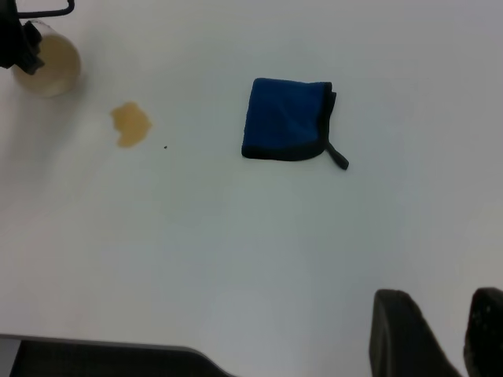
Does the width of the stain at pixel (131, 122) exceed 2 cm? Yes
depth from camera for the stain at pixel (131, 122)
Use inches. 24.3
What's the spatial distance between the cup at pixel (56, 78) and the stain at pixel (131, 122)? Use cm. 11.0
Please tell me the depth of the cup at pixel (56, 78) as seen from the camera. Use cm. 61.8
